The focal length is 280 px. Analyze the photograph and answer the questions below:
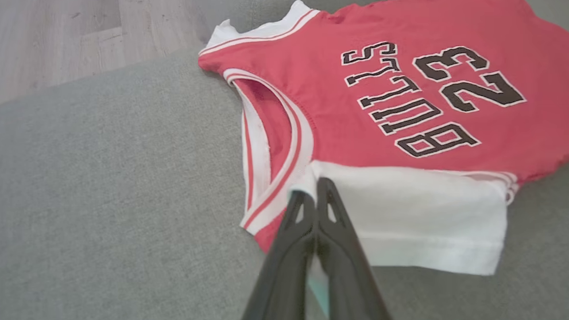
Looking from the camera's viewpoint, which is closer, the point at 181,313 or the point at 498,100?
the point at 181,313

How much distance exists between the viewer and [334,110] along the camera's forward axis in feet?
0.79

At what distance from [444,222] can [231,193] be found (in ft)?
0.47

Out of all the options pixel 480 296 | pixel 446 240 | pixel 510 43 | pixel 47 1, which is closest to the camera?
pixel 446 240

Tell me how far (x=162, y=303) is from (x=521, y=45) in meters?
0.42

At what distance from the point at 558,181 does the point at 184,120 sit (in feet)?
1.06

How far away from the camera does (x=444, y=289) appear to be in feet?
0.56

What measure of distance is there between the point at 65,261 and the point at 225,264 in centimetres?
10.9

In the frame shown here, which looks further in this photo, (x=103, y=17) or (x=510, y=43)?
(x=103, y=17)

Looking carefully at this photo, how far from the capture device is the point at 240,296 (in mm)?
175

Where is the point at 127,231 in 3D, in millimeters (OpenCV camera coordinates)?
(-108, 50, 203)

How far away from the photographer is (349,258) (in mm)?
69

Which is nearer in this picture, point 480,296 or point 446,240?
point 446,240

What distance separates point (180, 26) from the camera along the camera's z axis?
985 millimetres

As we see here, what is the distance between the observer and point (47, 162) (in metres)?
0.24

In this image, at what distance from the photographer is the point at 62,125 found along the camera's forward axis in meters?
0.27

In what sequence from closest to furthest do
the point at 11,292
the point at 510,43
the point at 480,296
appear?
the point at 480,296
the point at 11,292
the point at 510,43

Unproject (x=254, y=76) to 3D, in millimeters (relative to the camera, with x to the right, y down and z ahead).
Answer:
(-27, -77, 263)

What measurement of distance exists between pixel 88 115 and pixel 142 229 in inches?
5.58

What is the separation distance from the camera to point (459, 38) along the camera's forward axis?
0.29m

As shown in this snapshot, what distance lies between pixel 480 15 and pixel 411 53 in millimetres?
135

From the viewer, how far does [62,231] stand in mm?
208

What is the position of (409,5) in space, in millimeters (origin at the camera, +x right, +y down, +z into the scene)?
(160, -200, 344)
